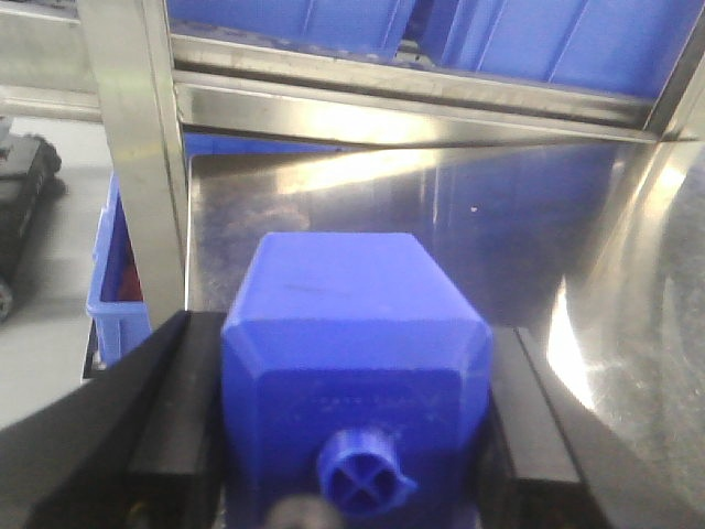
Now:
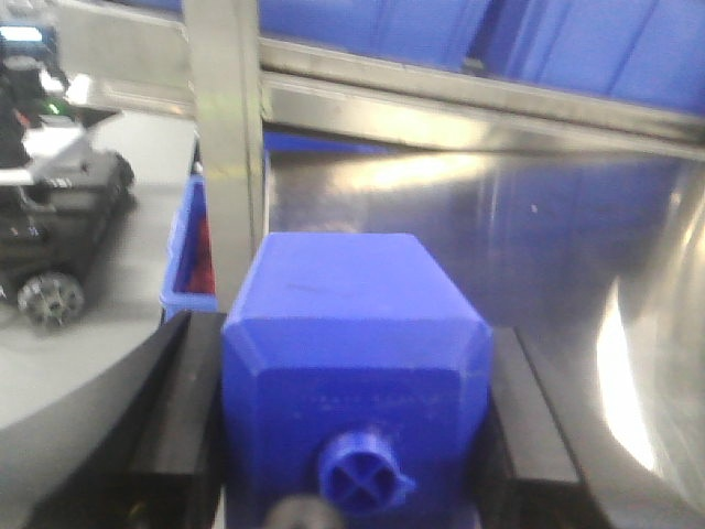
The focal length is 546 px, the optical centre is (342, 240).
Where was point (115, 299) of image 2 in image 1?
[46, 295]
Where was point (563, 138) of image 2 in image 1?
[502, 127]
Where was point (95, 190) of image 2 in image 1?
[16, 178]
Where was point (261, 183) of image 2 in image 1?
[184, 189]
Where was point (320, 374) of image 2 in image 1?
moved
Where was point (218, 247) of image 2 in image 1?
[142, 259]
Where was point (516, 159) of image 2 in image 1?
[454, 151]
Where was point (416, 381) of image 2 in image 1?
moved
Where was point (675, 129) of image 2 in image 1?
[613, 112]
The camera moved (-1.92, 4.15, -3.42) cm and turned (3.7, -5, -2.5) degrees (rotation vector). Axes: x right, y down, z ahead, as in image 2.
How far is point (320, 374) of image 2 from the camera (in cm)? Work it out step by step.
In image 1: it moved, so can't triangulate
Depth by eye ≈ 7.8 cm
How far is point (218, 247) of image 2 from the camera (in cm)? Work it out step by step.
In image 1: (142, 259)
Lens distortion: small
Corrected for the turn = (142, 259) rotated by (-3.7, 5, 2.5) degrees = (192, 286)
Shift in y = 286 - 247 = 39 px
Pixels from centre = 286 - 240 = 46 px
Depth = (focal length × move down - pixels from centre × move ahead) / shift = (546 × 4.15 - 46 × (-3.42)) / 39 = (2265.9 - (-157.32)) / 39 = 2423.22 / 39 = 62.1 cm
